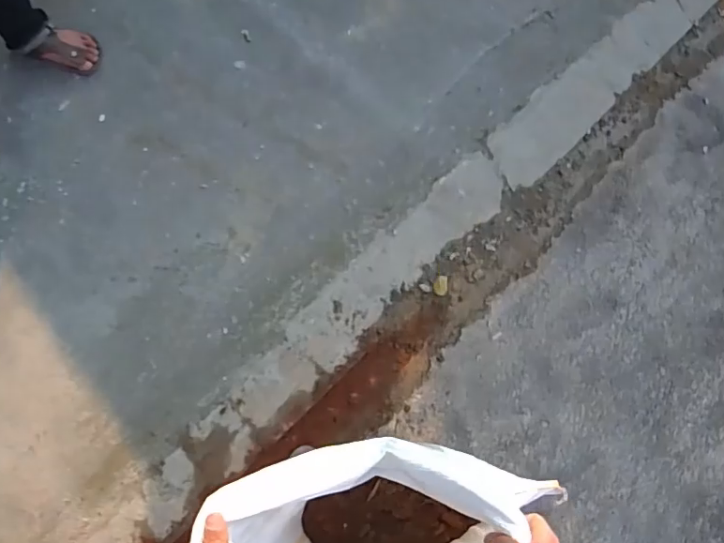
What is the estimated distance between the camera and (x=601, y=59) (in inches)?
58.21

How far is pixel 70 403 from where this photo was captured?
3.756 feet

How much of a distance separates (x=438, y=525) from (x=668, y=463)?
0.927 metres

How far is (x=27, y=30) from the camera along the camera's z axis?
3.654ft

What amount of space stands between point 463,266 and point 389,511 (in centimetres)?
72.1

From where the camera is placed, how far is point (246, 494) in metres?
0.430

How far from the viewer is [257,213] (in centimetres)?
126.6

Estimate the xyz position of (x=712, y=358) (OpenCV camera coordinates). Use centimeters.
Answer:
(98.5, 19.3, 139.0)

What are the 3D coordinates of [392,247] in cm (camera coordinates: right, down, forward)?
(6.8, -5.6, 131.5)

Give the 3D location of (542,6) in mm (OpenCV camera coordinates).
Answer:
(504, -762, 1451)

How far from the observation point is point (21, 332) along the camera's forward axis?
1.137 meters

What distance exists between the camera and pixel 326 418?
1.252 metres

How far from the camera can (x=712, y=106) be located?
60.13 inches

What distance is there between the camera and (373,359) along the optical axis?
129.0 cm

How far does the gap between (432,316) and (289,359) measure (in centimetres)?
34.3
